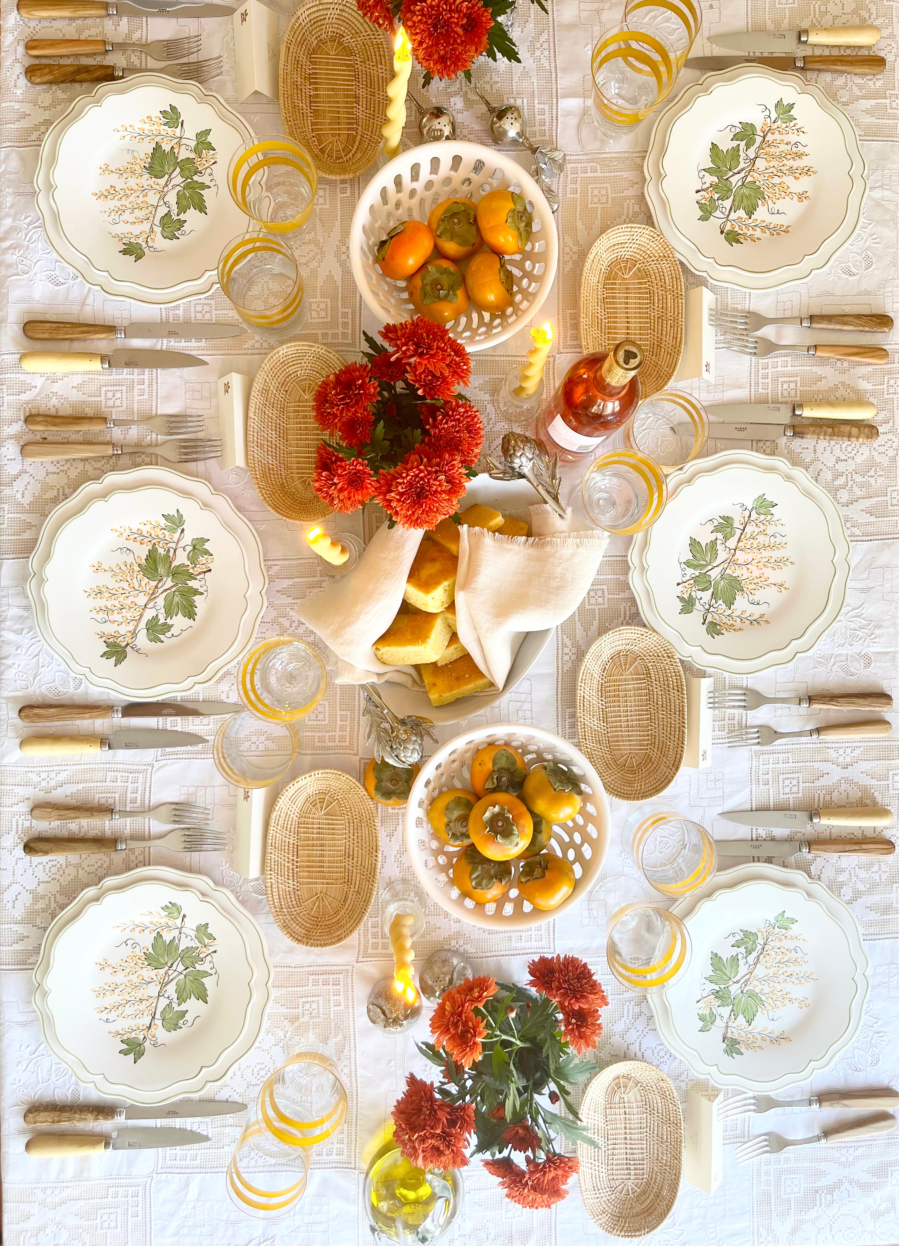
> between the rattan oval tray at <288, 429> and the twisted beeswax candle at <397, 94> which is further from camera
It's the rattan oval tray.
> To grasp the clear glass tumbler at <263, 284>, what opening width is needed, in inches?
Approximately 3.1 in.
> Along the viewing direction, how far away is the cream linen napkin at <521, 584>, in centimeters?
103.5 cm, roughly.
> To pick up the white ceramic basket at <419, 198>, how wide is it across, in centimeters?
Just about 21.5 cm.
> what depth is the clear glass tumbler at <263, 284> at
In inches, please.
Its depth is about 45.7 in.
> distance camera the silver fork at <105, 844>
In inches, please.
Its depth is about 46.6 in.
